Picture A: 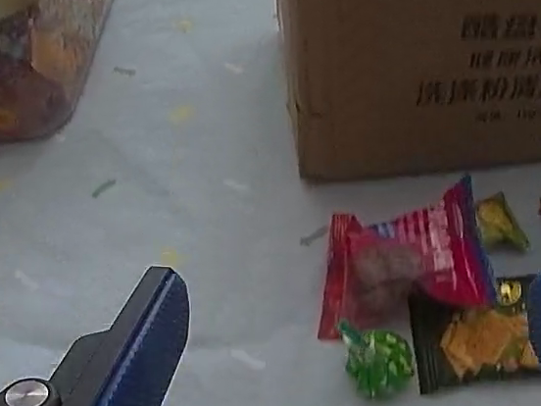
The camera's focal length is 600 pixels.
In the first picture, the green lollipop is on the right.
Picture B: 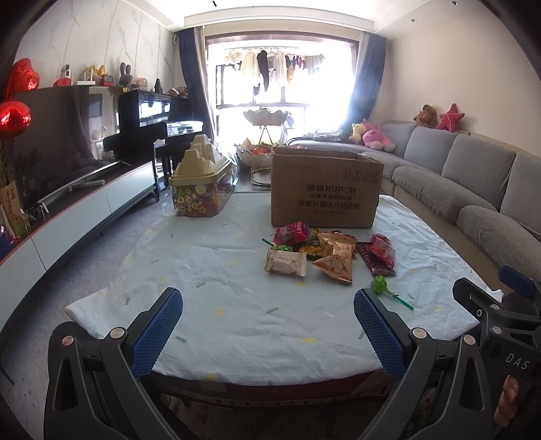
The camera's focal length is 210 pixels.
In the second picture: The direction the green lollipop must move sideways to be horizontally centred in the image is left.
